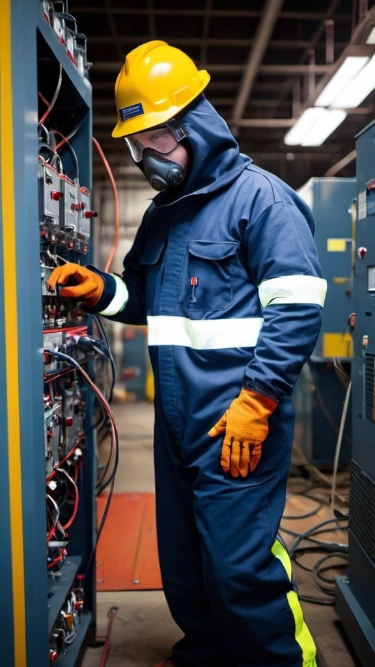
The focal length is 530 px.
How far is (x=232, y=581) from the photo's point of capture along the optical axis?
1387 mm

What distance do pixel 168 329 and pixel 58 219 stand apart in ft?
1.44

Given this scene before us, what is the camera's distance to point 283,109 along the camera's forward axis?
19.0 feet

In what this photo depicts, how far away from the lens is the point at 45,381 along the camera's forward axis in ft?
4.68

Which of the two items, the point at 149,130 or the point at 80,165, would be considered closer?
the point at 149,130

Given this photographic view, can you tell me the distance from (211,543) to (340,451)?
2.39 meters

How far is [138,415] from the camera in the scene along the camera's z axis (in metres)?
6.06

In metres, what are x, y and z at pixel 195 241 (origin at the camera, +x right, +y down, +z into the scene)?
(0.02, -0.26, 1.49)

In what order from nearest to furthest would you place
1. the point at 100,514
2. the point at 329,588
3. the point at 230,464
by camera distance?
1. the point at 230,464
2. the point at 329,588
3. the point at 100,514

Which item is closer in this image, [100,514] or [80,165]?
[80,165]

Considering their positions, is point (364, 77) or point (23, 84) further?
point (364, 77)

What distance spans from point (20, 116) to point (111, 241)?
6.02 metres

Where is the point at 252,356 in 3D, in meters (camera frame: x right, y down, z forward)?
(0.18, 0.06, 1.45)

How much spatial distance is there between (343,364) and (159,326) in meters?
2.31

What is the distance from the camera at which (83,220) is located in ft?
5.77

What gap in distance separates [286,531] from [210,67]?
145 inches

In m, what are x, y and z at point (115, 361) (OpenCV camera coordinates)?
(-0.91, 0.36, 6.69)

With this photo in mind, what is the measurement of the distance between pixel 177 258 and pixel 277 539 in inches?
34.1

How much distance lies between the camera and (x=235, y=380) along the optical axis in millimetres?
1438

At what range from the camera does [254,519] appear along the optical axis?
1407 mm

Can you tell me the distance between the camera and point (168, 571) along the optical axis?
1663 mm

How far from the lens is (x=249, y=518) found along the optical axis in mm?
1402

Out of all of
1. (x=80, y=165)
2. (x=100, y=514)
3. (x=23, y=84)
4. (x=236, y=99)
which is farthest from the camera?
(x=236, y=99)
